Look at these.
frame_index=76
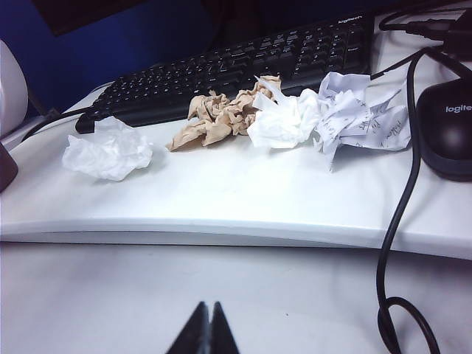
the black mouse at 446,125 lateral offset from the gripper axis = right by 129 mm
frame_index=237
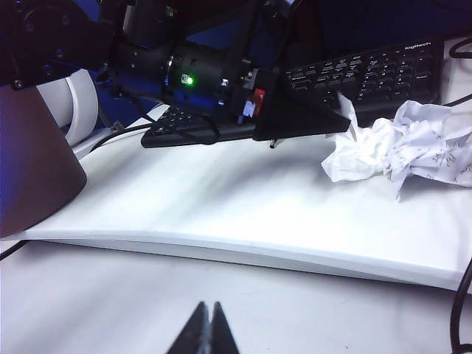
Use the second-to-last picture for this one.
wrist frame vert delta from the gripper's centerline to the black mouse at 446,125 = up by 2 mm
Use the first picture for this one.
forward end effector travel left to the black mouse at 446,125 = 128 mm
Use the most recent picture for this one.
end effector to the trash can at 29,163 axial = 311 mm
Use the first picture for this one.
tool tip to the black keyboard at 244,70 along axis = 372 mm
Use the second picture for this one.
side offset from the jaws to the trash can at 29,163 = left by 269 mm
